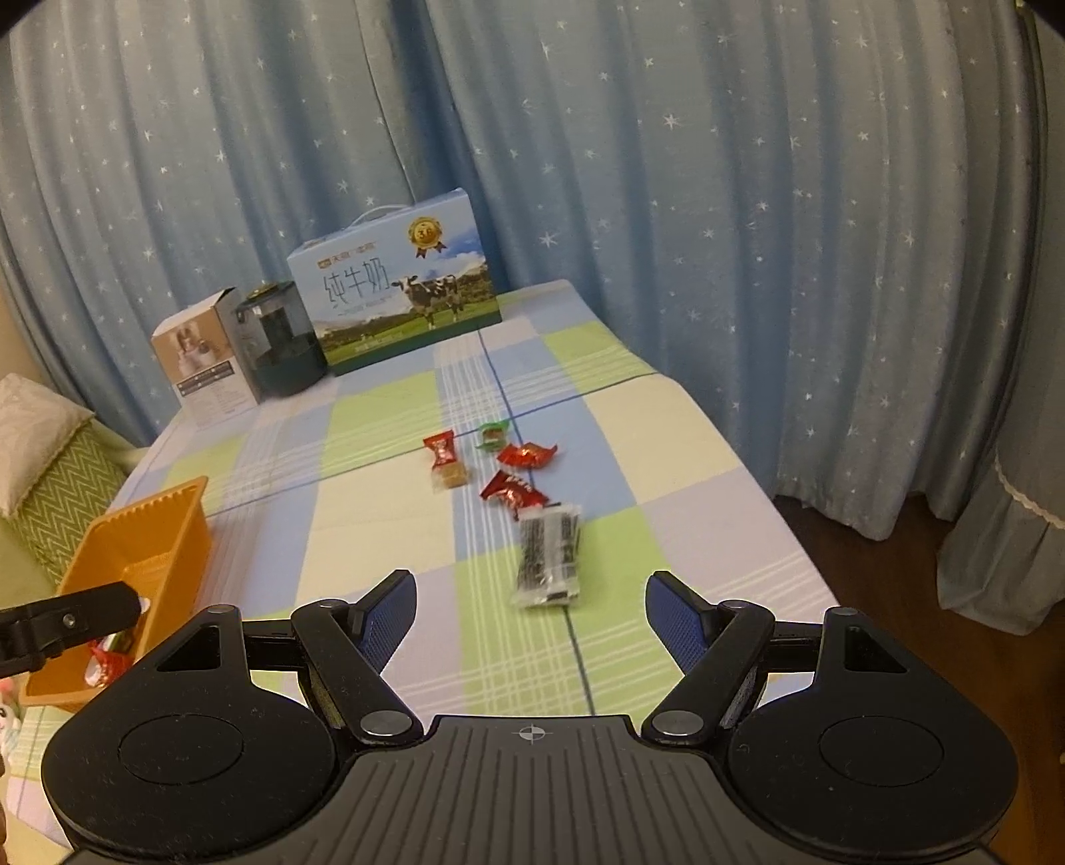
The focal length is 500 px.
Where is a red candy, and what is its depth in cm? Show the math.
Pixel: (530, 454)
Edge pixels: (499, 453), (552, 457)
Span in the image = sqrt((552 - 499)**2 + (457 - 453)**2) = 53 px
Actual span ~ 4.8 cm
Distance = focal length * actual span / span in the image = 500 * 4.8 / 53 = 45.3 cm
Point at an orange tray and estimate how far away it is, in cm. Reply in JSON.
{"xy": [153, 545], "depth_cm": 45.7}
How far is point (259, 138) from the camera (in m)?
0.714
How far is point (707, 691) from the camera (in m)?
0.064
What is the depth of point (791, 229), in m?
0.800
